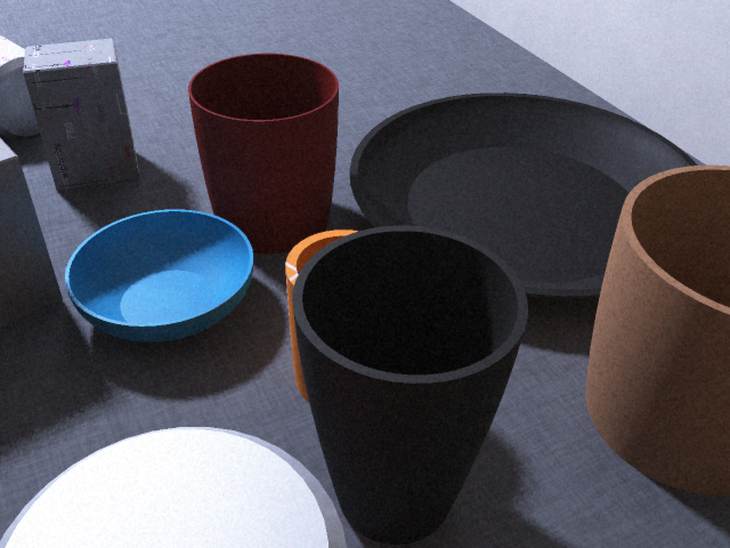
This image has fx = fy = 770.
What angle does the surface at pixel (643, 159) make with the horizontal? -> 35°
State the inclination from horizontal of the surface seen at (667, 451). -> 83°
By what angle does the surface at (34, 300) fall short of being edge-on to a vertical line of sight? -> 0°
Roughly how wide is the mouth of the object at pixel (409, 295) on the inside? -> 6.4 centimetres
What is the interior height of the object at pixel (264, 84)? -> 7.4 centimetres
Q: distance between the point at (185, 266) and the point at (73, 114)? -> 11.1 centimetres
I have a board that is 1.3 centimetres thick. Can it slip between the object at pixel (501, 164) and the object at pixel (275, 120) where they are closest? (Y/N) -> N
